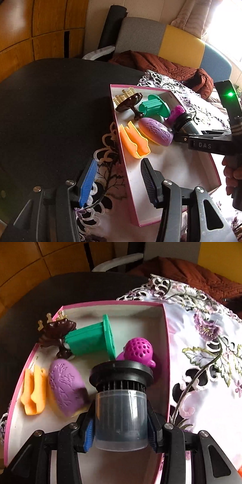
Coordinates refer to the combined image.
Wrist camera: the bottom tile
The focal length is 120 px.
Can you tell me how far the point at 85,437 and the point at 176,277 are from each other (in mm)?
570

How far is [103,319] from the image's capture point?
0.146 m

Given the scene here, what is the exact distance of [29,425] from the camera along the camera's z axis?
0.399ft

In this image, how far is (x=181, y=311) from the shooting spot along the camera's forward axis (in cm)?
19.9

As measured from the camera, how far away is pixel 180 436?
0.202ft

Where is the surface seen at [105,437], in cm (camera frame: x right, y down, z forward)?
(-1.1, 5.4, 7.6)

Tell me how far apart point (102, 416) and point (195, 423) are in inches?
4.17

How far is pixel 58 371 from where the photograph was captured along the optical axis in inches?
4.97

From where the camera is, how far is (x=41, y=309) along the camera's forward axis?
11.16 inches

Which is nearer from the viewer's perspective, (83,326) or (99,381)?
(99,381)

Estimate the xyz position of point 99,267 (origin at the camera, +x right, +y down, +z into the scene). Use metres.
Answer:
(-0.107, -0.487, 0.477)

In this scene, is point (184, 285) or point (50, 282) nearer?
point (184, 285)

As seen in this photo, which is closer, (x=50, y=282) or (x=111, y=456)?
(x=111, y=456)

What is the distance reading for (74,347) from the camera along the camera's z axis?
0.150 m

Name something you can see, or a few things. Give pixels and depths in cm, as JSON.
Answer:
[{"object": "pink-rimmed box", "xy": [167, 343], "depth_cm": 12.9}, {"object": "brown brush", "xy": [56, 331], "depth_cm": 14.1}, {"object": "black-capped grey cylinder", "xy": [120, 406], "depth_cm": 8.1}, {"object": "flowered white cloth", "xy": [221, 380], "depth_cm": 12.7}, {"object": "magenta knob", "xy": [138, 351], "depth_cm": 11.2}, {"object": "orange clip", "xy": [34, 390], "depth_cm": 12.1}]

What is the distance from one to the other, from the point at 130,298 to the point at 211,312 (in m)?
0.187

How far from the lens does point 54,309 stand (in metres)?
0.265

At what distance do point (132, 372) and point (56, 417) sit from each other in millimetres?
113
